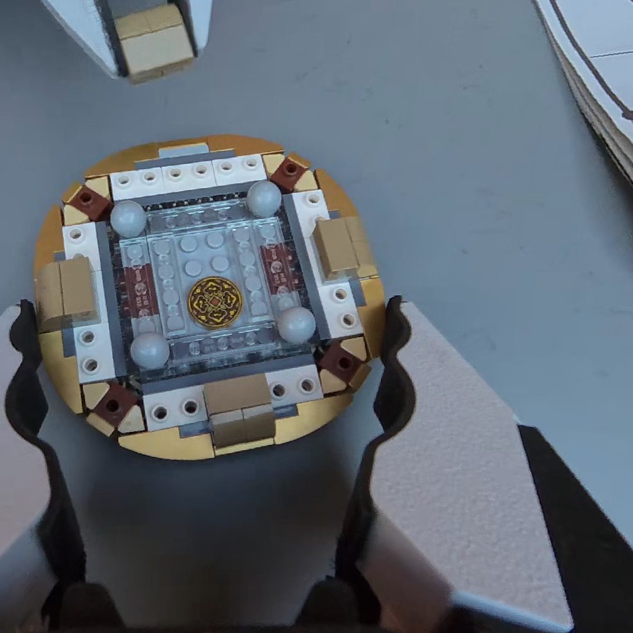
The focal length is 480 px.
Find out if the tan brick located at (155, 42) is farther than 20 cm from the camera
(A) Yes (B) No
B
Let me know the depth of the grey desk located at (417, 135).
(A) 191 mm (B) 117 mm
A
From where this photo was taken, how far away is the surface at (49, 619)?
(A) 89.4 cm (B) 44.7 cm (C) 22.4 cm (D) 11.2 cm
D
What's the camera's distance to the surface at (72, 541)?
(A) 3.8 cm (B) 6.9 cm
B
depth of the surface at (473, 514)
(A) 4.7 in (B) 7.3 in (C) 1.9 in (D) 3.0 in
D
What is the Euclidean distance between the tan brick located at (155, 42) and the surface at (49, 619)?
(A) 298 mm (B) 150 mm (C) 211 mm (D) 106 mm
B
